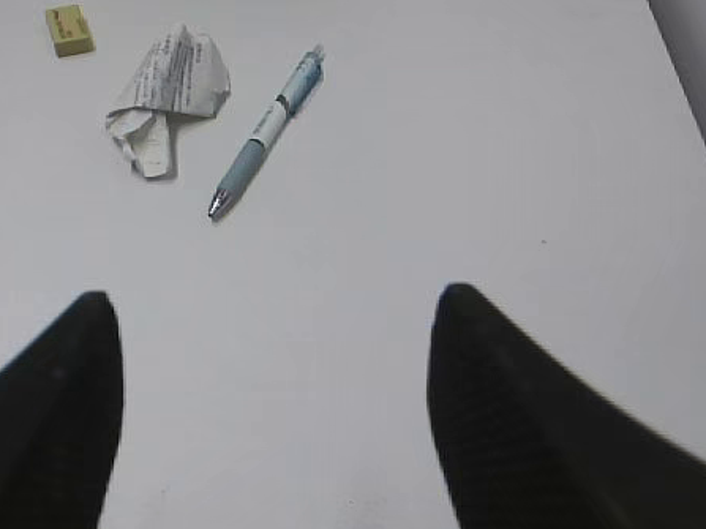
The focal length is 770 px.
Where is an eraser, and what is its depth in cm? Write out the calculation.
Location: (70, 29)
Opposite edges: (50, 35), (87, 26)
Apparent size = sqrt((87 - 50)**2 + (35 - 26)**2) = 38 px
Physical size ~ 2.2 cm
Distance = focal length * physical size / apparent size = 770 * 2.2 / 38 = 44.6 cm
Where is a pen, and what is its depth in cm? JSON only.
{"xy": [308, 73], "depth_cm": 46.7}
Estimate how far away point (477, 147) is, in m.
0.45
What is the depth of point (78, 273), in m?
0.38
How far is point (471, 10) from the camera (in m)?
0.53
